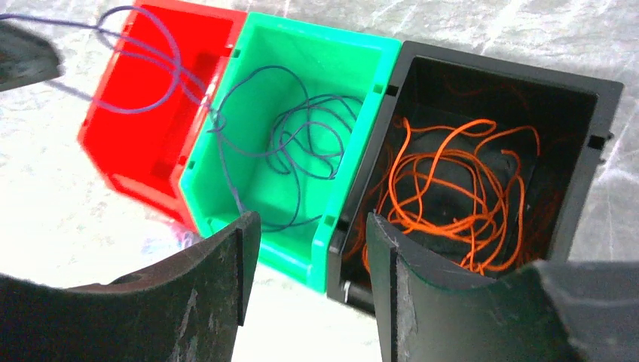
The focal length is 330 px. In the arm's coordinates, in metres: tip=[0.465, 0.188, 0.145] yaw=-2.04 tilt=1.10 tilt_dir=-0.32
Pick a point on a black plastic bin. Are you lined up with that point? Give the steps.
Black plastic bin: at (454, 87)
Where the gripper would land if it went straight down: (340, 227)
Gap right in the image ≈ 0.074 m
Gap up in the image ≈ 0.096 m
Image right, in the arm's axes = (cos(yaw), sin(yaw)) = (cos(-2.04), sin(-2.04)) = (-0.452, -0.892)
Image up, in the arm's axes = (-sin(yaw), cos(yaw)) = (0.892, -0.452)
Move = gap right · image right + gap up · image up = 0.074 · (-0.452, -0.892) + 0.096 · (0.892, -0.452) = (0.052, -0.109) m
Target = tip + move = (0.465, 0.188) + (0.052, -0.109) = (0.517, 0.079) m
Length of the move = √(0.052² + (-0.109)²) = 0.121 m
Lined up (within 0.02 m)? 0.121 ≥ 0.02, so no
